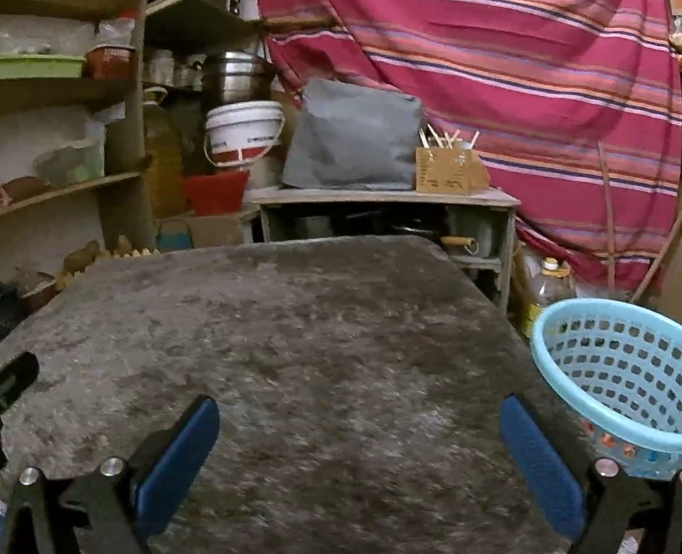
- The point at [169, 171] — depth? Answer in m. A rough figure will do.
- 1.09 metres
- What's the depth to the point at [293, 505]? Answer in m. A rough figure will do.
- 0.16 metres
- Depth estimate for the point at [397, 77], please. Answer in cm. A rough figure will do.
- 113 centimetres
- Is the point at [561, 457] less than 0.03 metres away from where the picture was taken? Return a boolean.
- False
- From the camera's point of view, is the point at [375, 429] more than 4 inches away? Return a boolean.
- True
